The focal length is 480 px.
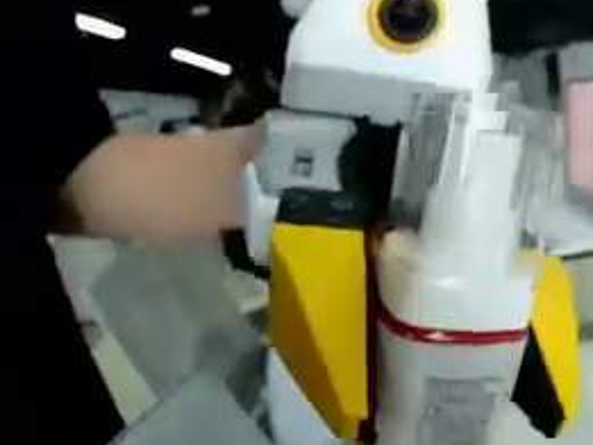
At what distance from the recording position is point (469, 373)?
76 millimetres

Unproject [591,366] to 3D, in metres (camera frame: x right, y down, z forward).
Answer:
(0.361, 0.177, 0.494)

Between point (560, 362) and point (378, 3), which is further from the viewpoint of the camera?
point (378, 3)

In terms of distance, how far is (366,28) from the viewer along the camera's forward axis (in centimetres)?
16.0

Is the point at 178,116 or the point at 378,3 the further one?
the point at 178,116

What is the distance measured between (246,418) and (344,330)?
26.7 centimetres

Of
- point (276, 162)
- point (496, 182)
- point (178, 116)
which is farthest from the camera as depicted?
point (178, 116)

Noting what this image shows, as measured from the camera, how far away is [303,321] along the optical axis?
8.8 centimetres

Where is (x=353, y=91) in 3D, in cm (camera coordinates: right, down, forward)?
(1.9, -4.7, 17.0)

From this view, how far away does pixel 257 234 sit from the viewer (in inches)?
5.04

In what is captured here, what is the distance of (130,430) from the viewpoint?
0.26 metres

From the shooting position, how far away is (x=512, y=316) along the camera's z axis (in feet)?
0.24

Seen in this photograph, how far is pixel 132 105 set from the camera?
5251 millimetres

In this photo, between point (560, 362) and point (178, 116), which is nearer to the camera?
point (560, 362)

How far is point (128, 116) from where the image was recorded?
5267 mm

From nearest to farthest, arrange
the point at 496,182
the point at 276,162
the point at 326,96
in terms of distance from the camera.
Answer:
the point at 496,182 < the point at 276,162 < the point at 326,96

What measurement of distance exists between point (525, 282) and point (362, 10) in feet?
0.39

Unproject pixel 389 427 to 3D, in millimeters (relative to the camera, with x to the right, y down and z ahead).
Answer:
(16, 38, 83)

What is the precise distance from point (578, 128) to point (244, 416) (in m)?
0.79

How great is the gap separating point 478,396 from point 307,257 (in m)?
0.04

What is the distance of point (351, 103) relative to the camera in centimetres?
17.2

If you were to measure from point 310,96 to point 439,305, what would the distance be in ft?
0.38
